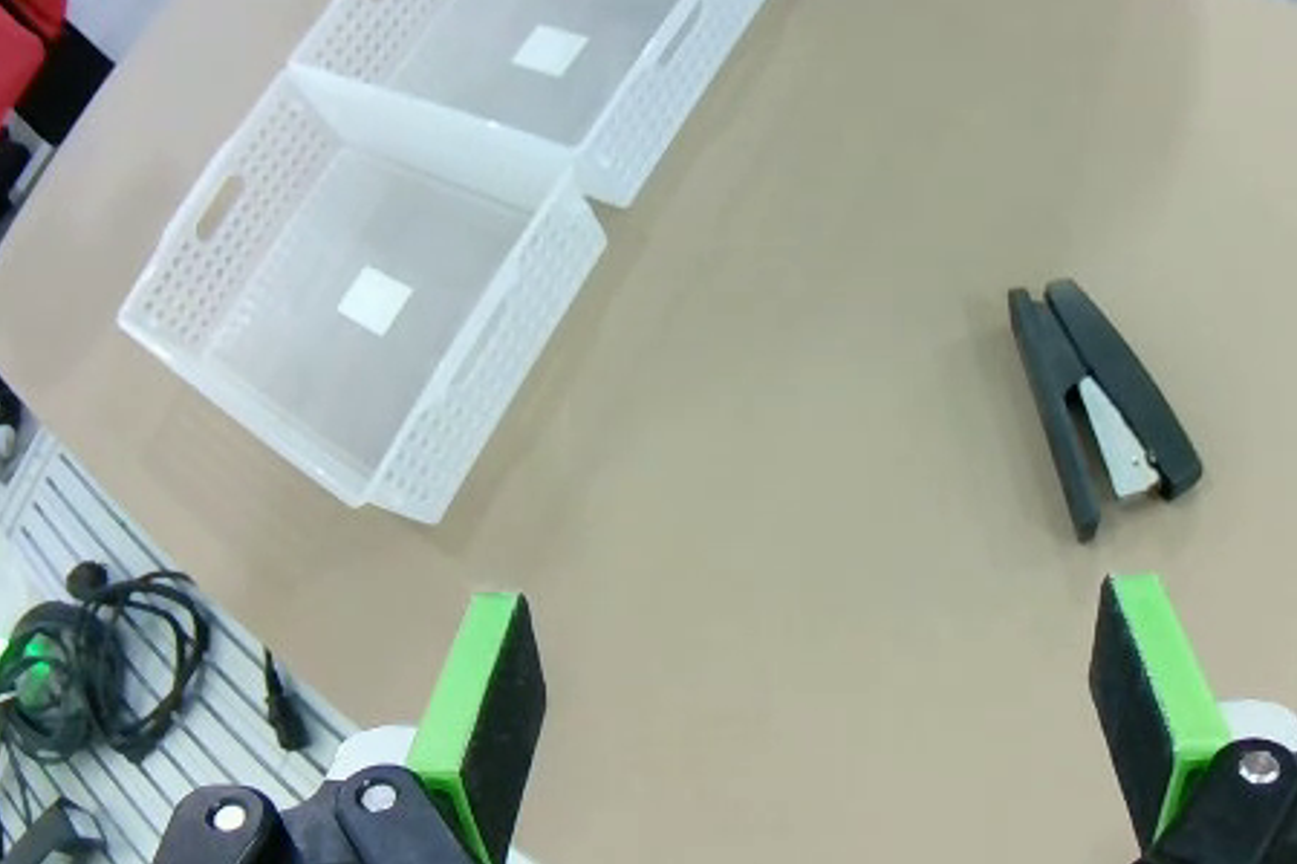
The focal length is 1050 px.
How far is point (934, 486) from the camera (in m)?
0.486
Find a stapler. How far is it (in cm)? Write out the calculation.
Position in the image: (1104, 408)
Edges: (1040, 417), (1152, 379)
Apparent size = sqrt((1152 - 1040)^2 + (417 - 379)^2) = 118 px
Real size ≈ 5.4 cm
Distance from the camera = focal length * real size / apparent size = 1050 * 5.4 / 118 = 48.1 cm
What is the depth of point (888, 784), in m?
0.428
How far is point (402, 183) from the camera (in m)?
0.674
